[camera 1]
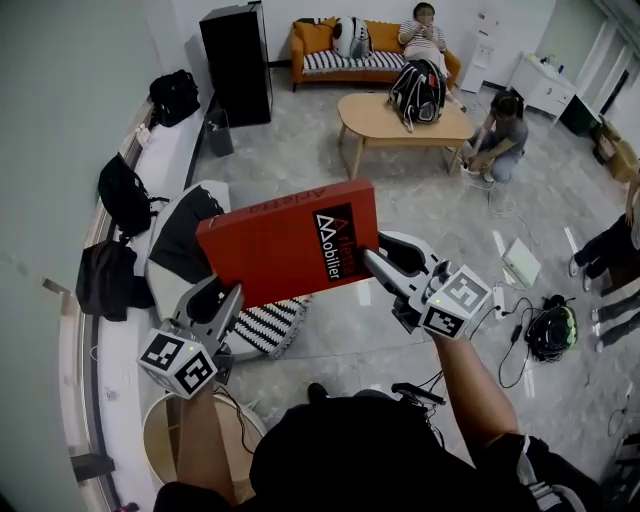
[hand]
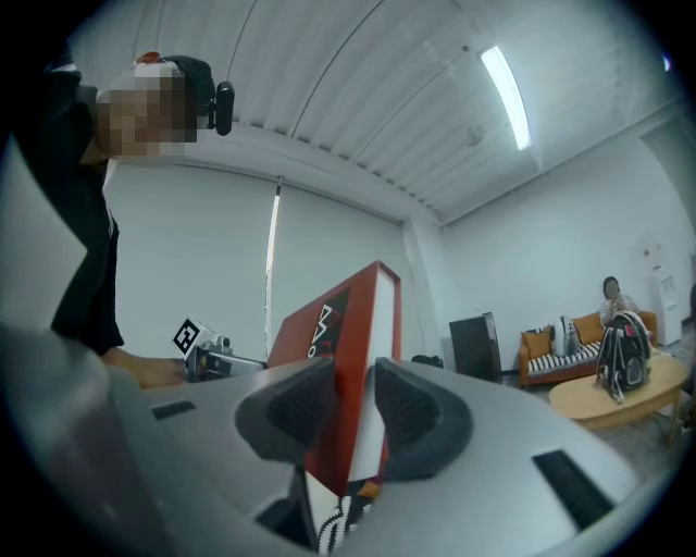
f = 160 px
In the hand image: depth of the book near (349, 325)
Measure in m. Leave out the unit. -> 0.12
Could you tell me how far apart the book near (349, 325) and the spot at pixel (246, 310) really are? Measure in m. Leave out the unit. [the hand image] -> 1.12
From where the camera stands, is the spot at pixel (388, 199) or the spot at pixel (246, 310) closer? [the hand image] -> spot at pixel (246, 310)
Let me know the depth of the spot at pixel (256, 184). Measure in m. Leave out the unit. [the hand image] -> 1.24
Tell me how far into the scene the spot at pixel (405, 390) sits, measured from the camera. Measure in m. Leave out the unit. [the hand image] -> 0.07
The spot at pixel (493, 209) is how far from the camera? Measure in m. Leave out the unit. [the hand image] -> 2.05
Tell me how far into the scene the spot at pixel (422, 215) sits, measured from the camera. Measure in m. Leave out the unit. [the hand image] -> 2.43
